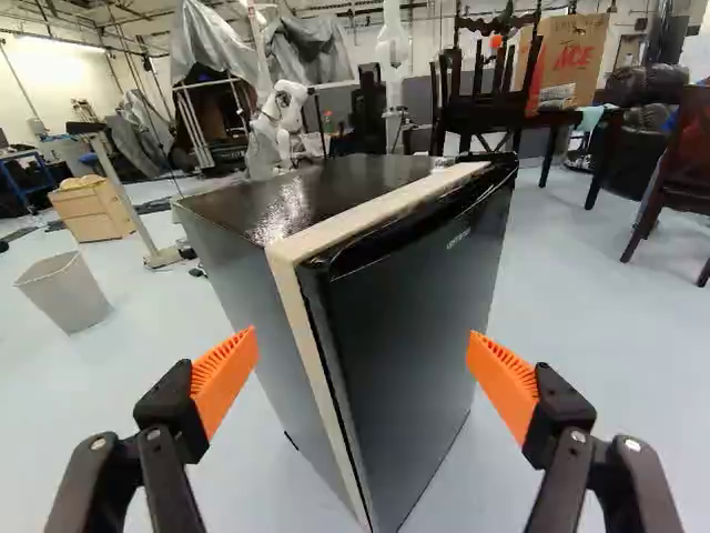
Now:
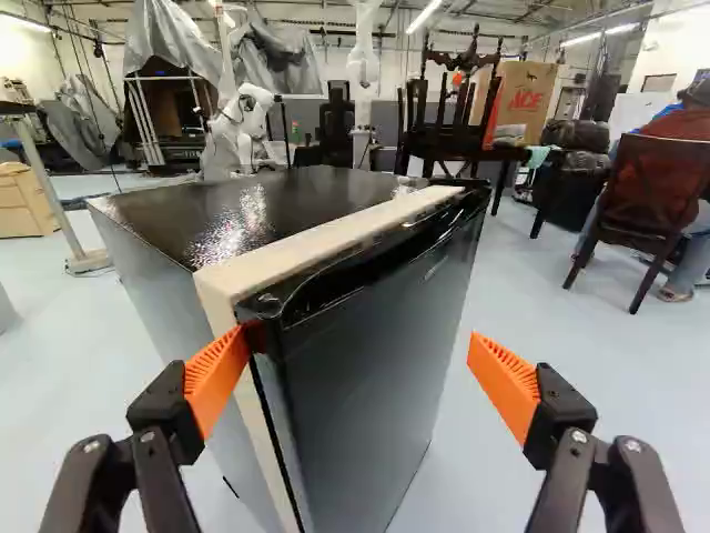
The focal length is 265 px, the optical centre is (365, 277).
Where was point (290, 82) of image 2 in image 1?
[321, 71]
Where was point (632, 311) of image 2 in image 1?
[700, 284]
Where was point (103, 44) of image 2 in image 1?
[151, 58]
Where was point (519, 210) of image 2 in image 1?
[572, 179]
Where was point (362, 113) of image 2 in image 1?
[393, 95]
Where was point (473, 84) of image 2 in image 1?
[512, 47]
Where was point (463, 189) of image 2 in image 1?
[488, 163]
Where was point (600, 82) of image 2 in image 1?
[664, 26]
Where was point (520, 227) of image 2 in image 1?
[573, 197]
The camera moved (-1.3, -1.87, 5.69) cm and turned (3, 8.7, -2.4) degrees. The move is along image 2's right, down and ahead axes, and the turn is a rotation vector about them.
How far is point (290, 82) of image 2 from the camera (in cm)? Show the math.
In image 1: (321, 71)
Lens distortion: small
Without the rotation = (321, 71) rotated by (-3, -8.7, 2.4) degrees = (289, 83)
Shift in x = 289 - 290 = -1 px, too small to triangulate
Estimated depth ≈ 341.7 cm
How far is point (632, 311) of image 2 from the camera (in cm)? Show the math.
In image 1: (700, 284)
Lens distortion: too large to triangulate
Estimated depth ≈ 149.6 cm
